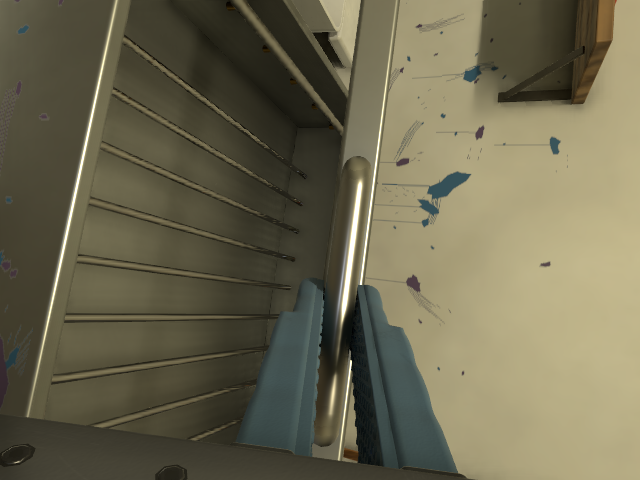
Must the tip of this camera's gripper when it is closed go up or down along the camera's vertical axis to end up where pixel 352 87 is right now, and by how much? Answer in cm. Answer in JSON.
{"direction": "up", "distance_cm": 11.8}

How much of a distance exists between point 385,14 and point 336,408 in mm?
214

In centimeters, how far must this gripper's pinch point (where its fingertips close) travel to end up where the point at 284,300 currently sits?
69.0

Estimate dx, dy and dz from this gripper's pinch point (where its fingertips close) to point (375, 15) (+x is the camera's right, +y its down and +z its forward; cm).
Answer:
(2.4, -16.2, 4.0)

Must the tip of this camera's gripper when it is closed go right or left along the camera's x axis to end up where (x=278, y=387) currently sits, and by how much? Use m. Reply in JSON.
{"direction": "left", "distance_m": 0.019}

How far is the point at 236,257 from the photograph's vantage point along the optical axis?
0.765 meters

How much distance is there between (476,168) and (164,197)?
58.9 centimetres

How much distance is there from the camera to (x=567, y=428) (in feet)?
2.342

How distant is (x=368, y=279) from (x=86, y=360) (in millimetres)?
542

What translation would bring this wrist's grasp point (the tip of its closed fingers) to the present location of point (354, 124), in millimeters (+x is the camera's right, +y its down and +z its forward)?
(11, -96, 32)

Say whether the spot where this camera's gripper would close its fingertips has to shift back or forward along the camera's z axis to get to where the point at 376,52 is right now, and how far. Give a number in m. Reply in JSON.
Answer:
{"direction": "forward", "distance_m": 0.037}

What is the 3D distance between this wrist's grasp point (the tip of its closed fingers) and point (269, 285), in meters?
0.600

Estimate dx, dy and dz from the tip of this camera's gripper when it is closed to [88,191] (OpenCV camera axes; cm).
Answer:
(-17.2, -6.6, 9.4)

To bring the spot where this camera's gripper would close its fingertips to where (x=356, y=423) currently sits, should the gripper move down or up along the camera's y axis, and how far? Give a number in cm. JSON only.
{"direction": "down", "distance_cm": 2.6}

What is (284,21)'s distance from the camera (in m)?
0.575

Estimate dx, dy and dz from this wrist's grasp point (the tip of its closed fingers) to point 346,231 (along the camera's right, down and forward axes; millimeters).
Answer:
(3, -35, -23)

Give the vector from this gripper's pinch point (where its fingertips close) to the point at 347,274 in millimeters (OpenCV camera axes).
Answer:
(3, -17, -25)

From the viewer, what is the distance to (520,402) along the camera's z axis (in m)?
0.745

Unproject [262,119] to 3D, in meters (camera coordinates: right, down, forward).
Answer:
(-0.110, -0.230, 0.808)

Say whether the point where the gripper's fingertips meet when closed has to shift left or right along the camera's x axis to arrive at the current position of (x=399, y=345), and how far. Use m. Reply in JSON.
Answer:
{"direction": "right", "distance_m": 0.019}
